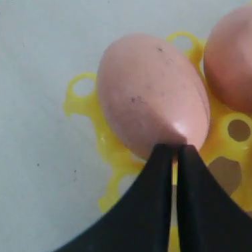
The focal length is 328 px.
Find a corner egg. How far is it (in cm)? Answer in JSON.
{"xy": [150, 92], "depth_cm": 11.9}
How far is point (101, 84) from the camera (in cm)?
13.0
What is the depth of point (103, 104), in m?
0.129
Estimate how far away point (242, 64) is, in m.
0.133
